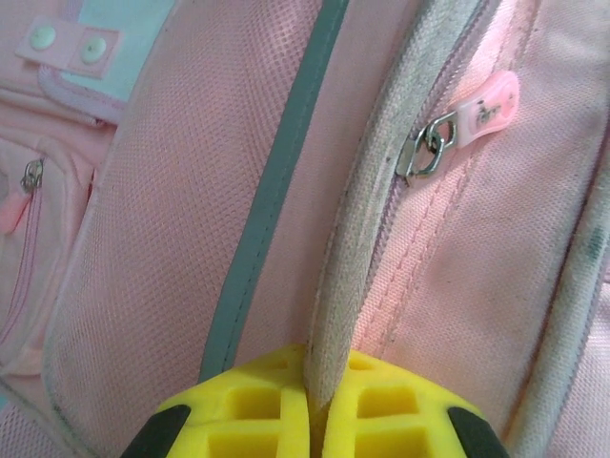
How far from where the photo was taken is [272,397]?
72 mm

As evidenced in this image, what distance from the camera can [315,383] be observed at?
0.073m

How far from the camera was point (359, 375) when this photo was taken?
0.076 meters

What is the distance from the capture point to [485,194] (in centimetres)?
13.0

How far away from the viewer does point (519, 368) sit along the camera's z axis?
0.116 meters

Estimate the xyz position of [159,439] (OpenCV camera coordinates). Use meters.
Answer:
(-0.022, 0.031, 0.056)

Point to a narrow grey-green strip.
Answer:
(276, 191)

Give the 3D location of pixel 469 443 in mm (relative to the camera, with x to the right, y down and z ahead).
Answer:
(25, 32, 56)

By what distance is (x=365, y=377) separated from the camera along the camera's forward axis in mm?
75

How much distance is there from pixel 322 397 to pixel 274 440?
1.4cm

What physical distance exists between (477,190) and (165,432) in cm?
11.8

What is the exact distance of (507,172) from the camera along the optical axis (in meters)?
0.131

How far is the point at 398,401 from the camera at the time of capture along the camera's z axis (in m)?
0.070

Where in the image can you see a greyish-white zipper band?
(381, 191)

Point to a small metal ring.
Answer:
(452, 132)

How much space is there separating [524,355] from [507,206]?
49 mm
